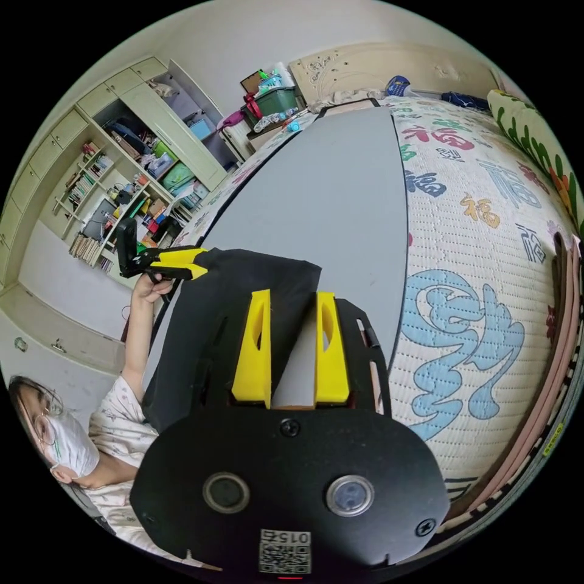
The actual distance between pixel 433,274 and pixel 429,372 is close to 99 mm.
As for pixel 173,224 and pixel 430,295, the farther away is pixel 173,224.
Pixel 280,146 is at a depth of 598 mm.
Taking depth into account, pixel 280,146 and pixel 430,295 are 837 mm apart.
